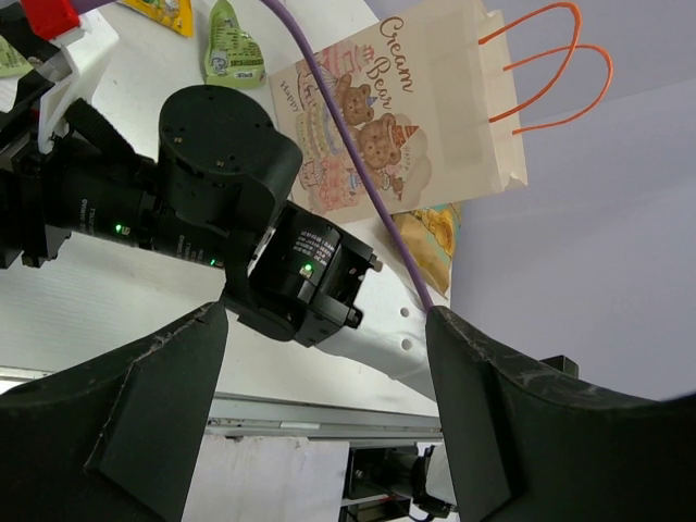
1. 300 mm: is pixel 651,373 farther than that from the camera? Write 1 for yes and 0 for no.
1
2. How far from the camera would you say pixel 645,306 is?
775 mm.
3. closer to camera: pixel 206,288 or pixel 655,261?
Pixel 206,288.
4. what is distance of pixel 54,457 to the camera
62 mm.
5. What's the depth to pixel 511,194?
995 mm.
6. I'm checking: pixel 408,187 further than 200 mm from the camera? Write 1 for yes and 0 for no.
1
